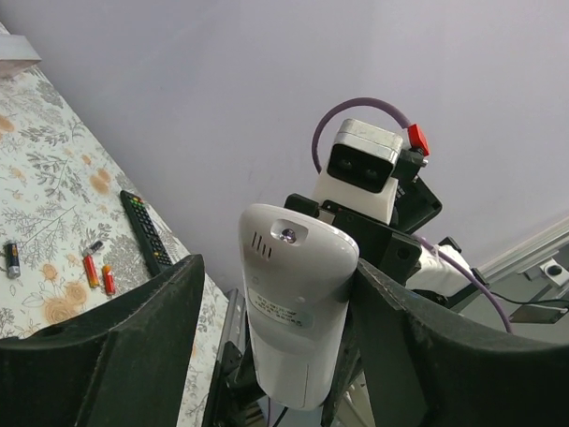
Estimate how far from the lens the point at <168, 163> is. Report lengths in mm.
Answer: around 768 millimeters
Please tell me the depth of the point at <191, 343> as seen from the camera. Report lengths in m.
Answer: around 0.129 meters
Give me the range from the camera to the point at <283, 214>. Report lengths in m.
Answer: around 0.127 meters
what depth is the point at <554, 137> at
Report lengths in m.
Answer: around 0.773 meters
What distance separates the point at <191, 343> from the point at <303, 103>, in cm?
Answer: around 67.2 centimeters
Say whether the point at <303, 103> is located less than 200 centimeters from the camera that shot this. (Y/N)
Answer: Y
